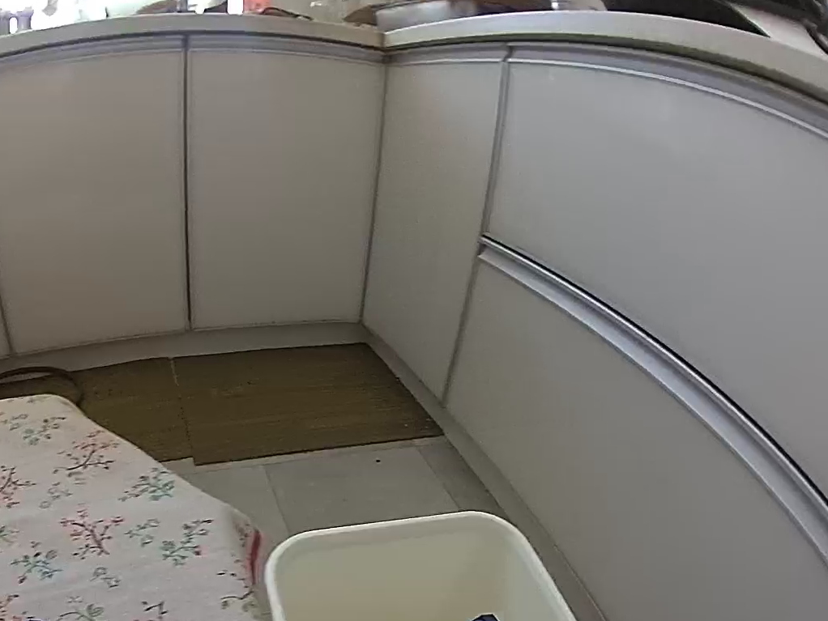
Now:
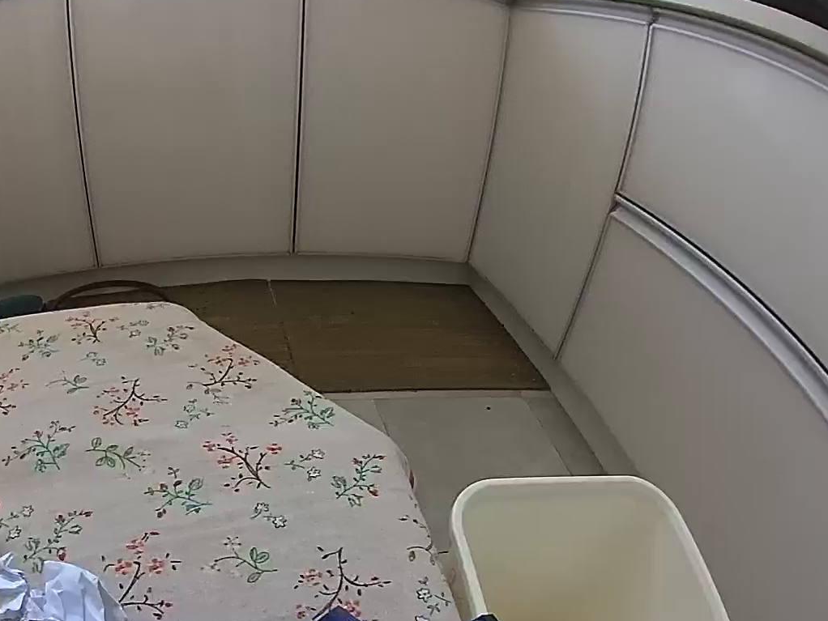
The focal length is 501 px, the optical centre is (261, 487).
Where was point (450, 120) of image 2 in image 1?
[331, 185]
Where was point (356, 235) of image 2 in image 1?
[249, 307]
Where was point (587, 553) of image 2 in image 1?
[440, 589]
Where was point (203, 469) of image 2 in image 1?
[58, 541]
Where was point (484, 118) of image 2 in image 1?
[365, 179]
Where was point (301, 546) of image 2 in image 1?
[130, 601]
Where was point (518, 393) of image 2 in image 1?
[410, 442]
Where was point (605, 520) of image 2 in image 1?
[449, 556]
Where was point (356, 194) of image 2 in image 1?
[245, 268]
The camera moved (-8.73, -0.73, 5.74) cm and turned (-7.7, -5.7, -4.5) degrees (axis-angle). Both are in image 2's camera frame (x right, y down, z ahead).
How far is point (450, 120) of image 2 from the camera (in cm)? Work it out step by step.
In image 1: (331, 185)
Lens distortion: too large to triangulate
Depth: about 74.0 cm
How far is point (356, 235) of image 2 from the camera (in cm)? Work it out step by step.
In image 1: (249, 307)
Lens distortion: too large to triangulate
Depth: about 95.3 cm
